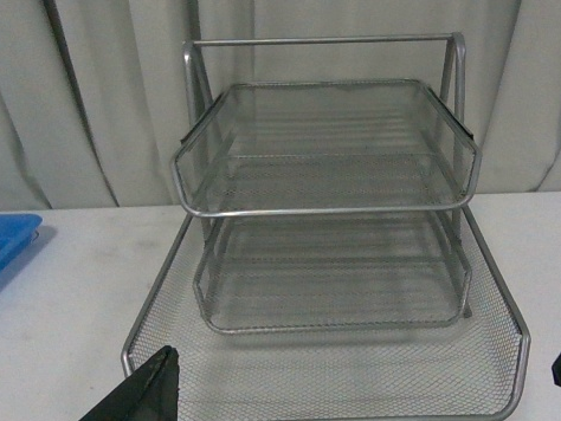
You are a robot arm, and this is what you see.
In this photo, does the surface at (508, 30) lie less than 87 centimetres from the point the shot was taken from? yes
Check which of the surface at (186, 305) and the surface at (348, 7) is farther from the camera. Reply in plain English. I think the surface at (348, 7).
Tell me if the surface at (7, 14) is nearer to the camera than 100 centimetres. yes
